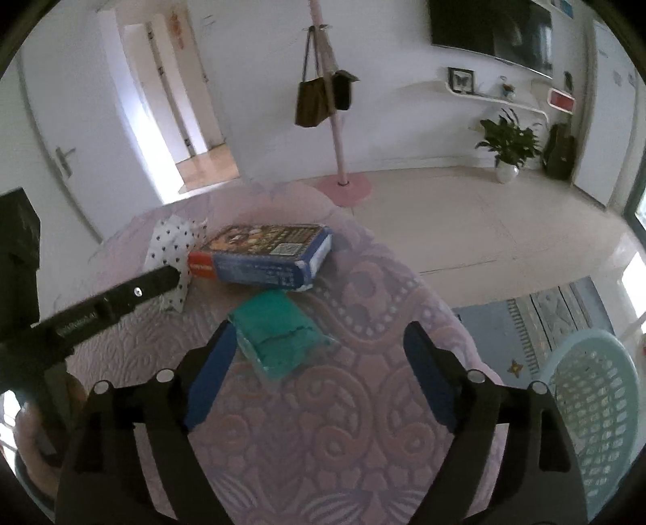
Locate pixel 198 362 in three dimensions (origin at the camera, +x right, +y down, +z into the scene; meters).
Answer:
(-0.045, 0.036, 0.077)

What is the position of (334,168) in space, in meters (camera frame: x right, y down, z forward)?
(0.082, -0.641, 1.604)

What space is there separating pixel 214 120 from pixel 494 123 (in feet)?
9.761

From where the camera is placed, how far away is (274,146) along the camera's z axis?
1483 mm

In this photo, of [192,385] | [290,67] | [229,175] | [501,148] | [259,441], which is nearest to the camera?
[192,385]

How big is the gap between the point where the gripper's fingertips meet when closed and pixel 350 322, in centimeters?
2.2

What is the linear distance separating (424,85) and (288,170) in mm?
1082

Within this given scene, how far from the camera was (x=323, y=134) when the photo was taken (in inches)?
55.67

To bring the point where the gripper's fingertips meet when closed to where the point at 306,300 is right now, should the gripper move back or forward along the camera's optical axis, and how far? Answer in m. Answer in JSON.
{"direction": "forward", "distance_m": 0.030}

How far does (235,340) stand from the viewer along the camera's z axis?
104mm

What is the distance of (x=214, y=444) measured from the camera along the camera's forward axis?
0.105 meters

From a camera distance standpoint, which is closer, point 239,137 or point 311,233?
point 311,233

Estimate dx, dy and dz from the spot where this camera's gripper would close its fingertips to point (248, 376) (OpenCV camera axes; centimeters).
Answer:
(-4.6, 3.1, 0.3)

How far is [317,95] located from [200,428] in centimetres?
128.4

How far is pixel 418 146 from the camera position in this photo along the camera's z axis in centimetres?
146.9

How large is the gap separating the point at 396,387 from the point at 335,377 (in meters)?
0.033

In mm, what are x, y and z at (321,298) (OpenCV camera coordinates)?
(-1, 23, 158)

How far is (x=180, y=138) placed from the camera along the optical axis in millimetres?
2386

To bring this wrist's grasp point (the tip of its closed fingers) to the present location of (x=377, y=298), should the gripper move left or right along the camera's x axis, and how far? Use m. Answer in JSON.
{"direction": "right", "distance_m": 0.033}

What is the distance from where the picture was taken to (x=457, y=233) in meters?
1.142

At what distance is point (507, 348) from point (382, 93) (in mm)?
1442

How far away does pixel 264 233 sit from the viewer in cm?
17.8

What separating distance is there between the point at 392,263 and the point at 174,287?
0.511 feet

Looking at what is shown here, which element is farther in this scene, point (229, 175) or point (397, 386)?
point (229, 175)

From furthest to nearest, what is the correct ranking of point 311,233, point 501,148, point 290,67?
point 501,148, point 290,67, point 311,233

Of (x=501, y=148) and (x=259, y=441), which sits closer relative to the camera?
(x=259, y=441)

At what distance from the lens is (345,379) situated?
0.405 ft
